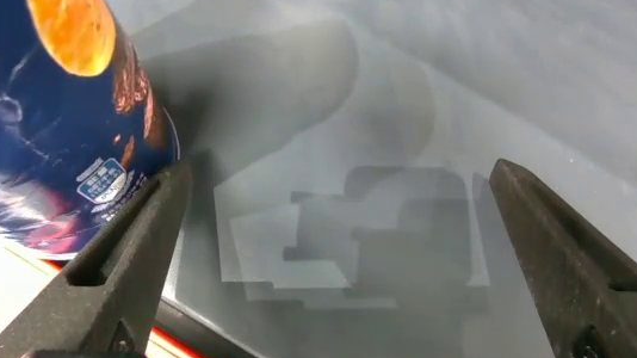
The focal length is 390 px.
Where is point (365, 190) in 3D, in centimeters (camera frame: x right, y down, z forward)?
(1.7, 0.4, 14.3)

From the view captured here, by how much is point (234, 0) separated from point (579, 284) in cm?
15.7

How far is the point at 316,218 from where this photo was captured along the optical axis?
138 mm

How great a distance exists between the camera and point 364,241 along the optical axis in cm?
13.7

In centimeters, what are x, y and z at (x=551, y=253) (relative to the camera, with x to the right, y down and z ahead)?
(5.3, 1.7, 9.0)

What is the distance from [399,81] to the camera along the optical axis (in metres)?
0.162

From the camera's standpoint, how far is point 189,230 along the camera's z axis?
0.438ft

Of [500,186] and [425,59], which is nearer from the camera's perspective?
[500,186]

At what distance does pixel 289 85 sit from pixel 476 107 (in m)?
0.078

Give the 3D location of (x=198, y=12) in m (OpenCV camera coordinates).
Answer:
(-0.050, -0.069, 0.162)

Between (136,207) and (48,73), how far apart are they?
41mm

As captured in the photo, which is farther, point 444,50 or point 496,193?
point 444,50

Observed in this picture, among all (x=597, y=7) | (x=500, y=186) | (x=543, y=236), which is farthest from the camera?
(x=597, y=7)

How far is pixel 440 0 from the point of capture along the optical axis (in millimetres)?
179

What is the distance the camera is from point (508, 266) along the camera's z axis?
0.142m

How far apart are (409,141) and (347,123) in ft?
0.082

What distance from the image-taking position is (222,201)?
0.448 ft

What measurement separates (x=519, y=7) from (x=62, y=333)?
0.212m

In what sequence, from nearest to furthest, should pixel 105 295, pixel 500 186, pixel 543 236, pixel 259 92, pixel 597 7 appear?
1. pixel 105 295
2. pixel 543 236
3. pixel 500 186
4. pixel 259 92
5. pixel 597 7

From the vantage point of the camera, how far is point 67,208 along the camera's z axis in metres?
0.093

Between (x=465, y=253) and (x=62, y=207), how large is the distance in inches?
4.95

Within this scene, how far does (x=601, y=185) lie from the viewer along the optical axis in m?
0.162

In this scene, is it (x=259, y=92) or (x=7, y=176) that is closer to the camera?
(x=7, y=176)
